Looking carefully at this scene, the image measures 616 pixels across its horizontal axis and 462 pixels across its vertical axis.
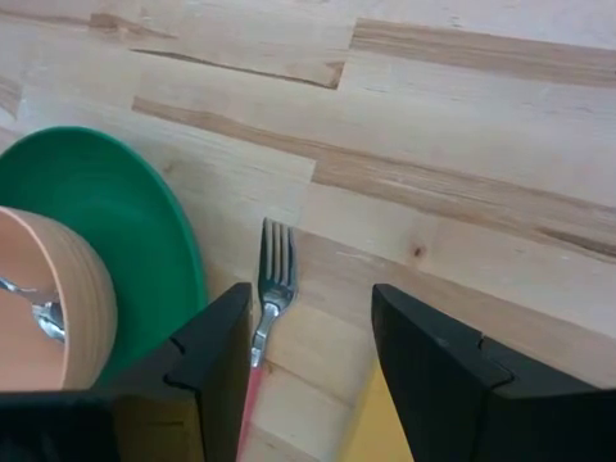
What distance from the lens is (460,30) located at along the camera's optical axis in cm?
23.2

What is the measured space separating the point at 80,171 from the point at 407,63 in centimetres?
24.7

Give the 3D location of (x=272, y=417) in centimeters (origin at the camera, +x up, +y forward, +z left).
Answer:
(-12.3, 27.3, 2.3)

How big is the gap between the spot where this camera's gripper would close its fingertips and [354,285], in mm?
146

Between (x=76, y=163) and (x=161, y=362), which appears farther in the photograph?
(x=76, y=163)

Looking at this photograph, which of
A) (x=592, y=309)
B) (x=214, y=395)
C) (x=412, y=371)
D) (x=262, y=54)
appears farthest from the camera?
(x=262, y=54)

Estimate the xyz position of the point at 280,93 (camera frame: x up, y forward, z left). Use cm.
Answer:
(8.9, 26.8, 1.8)

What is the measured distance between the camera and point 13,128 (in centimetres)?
35.7

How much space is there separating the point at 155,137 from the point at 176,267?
97mm

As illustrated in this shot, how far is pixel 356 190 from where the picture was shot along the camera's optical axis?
253 millimetres

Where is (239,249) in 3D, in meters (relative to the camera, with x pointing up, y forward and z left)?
(-0.012, 0.280, 0.047)

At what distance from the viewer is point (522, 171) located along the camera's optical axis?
22.3 cm

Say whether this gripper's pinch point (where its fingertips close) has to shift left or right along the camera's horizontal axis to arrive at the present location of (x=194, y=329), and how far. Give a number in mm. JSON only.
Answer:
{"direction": "left", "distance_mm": 25}

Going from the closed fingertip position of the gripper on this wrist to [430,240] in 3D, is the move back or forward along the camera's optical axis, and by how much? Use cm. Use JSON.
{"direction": "forward", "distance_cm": 12.9}

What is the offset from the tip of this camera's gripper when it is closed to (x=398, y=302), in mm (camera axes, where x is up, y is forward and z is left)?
(3, -15, -16)

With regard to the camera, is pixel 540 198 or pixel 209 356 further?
pixel 540 198

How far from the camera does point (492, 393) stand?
0.197 ft

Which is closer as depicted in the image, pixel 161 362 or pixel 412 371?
pixel 161 362

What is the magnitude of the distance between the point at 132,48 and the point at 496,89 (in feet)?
0.84

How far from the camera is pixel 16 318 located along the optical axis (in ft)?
1.04

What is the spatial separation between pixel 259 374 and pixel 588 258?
0.651 ft

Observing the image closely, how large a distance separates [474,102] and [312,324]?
15.8 centimetres

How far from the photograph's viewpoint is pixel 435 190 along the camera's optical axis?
23.8 centimetres

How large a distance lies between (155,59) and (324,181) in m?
0.16

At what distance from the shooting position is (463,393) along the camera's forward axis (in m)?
0.07

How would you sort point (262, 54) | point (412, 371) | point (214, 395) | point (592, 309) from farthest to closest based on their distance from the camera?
point (262, 54)
point (592, 309)
point (412, 371)
point (214, 395)

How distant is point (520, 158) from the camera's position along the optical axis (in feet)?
0.73
